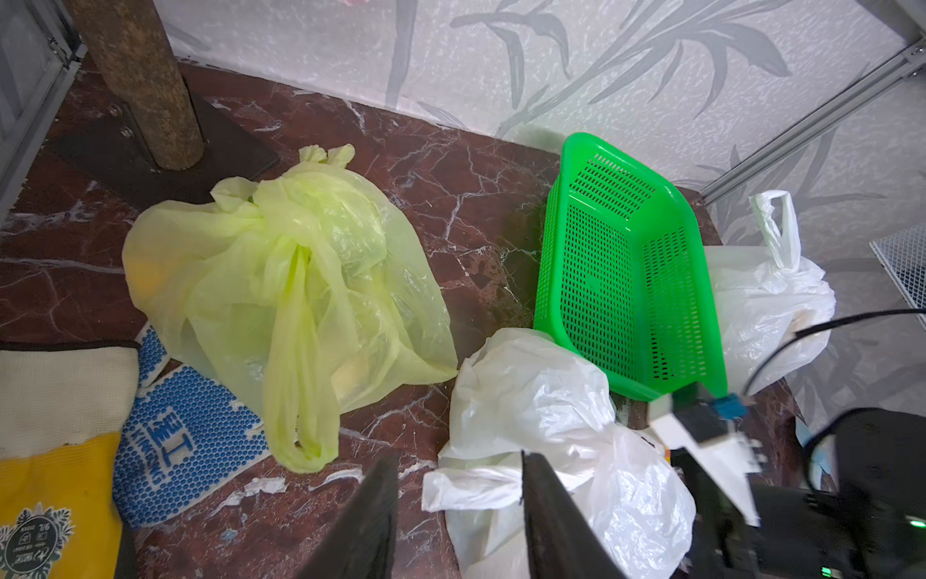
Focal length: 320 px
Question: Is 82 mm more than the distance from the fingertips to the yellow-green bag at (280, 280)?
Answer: no

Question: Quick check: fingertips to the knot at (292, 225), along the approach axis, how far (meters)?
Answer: approx. 0.115 m

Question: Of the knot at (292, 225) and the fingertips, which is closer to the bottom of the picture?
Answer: the fingertips

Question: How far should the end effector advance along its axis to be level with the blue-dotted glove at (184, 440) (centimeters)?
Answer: approx. 12.2 cm

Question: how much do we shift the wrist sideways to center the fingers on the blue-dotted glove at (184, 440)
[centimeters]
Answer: left: 22.6 cm

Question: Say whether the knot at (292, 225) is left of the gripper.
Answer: yes

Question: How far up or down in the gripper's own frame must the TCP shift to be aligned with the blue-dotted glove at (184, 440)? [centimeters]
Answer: down: 13.6 cm

